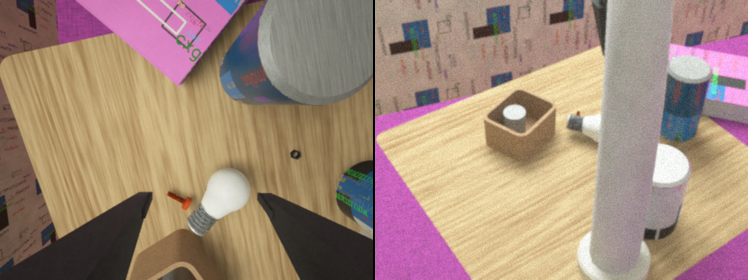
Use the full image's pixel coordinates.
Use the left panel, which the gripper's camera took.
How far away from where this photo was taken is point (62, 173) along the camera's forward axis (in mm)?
232

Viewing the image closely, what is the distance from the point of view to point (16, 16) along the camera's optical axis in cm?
58.8

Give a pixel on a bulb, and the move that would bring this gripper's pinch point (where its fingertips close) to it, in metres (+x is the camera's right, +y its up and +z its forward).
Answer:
(220, 199), offset (0.021, -0.022, 0.067)

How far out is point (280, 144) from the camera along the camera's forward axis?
0.228 m

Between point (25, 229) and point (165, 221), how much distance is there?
63.0 centimetres

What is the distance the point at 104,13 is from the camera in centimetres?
17.2

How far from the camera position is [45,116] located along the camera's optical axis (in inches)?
8.73

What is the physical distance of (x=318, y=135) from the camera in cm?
22.6

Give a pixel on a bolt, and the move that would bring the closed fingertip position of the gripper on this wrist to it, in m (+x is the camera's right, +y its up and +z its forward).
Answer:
(180, 199), offset (-0.018, -0.031, 0.101)

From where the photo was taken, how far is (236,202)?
19.3 centimetres

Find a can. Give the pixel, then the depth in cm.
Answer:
(307, 51), 9.6 cm

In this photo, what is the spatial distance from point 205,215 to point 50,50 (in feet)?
0.741

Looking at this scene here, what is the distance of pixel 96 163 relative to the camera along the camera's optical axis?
231mm

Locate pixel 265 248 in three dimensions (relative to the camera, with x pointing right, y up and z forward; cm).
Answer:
(9.7, -13.3, 24.9)

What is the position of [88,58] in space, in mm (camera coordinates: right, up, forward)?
(-99, 82, 212)

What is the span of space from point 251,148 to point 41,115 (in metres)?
0.228

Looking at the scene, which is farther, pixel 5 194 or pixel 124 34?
pixel 5 194

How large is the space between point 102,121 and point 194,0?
0.476ft

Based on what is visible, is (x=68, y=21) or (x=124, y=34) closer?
(x=124, y=34)

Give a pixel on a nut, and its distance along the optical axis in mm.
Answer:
(297,154), 228 mm
